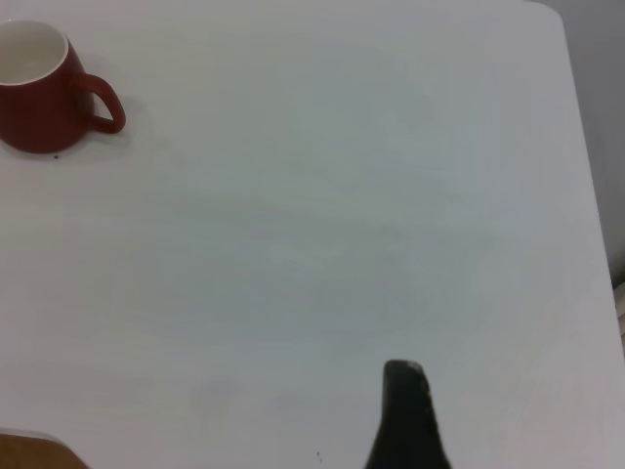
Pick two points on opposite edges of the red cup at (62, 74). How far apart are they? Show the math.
Actual size ~ 10.4 cm
Endpoints: (62, 33), (62, 149)
Size in pixels = 149 - 33 = 116 px
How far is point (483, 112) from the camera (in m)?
0.629
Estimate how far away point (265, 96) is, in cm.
61.4
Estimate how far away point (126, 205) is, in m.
0.538
